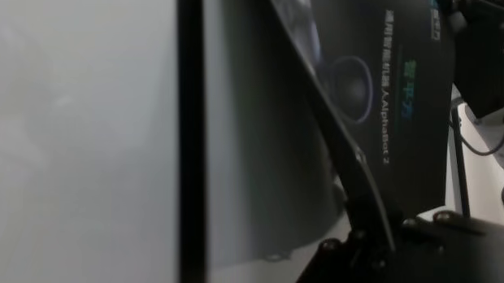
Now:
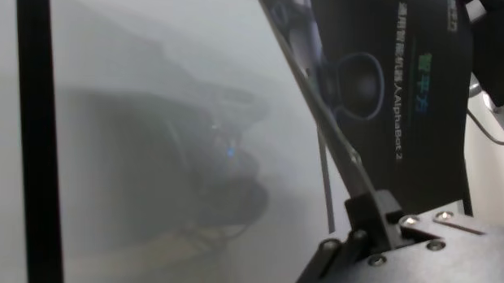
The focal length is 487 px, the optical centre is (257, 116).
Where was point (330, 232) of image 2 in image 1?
hidden
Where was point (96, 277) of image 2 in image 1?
out of view
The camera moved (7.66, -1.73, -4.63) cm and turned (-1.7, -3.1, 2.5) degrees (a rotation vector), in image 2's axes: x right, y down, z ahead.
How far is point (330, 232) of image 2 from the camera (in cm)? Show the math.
Same point in image 1: hidden, so can't triangulate
Depth by eye ≈ 46.9 cm
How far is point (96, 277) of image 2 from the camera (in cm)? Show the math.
Same point in image 1: out of view, so can't triangulate
Depth by eye ≈ 22.1 cm
